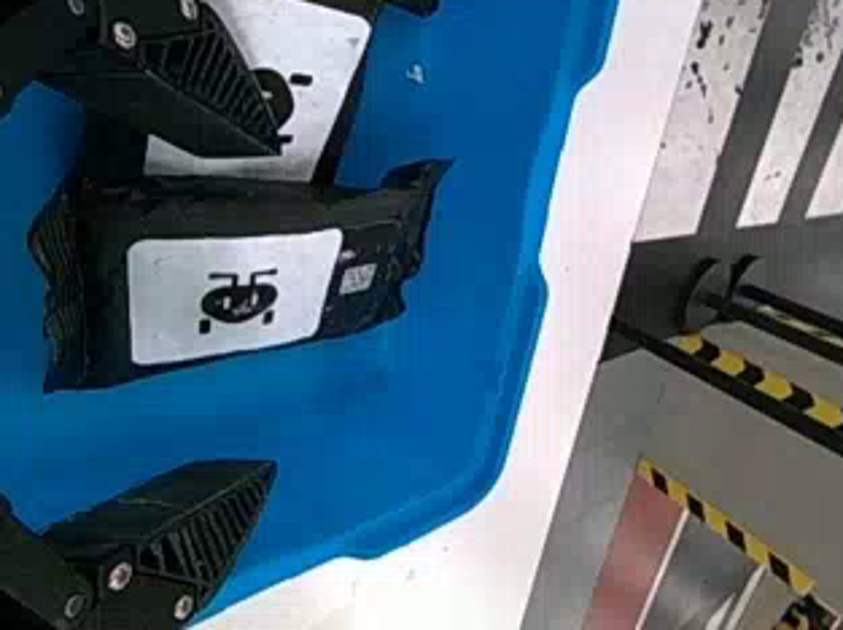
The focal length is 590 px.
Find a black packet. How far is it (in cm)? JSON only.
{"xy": [206, 270], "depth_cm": 17.1}
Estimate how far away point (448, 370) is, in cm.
27.6
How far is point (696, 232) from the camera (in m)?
2.135
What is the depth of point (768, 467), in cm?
222.3
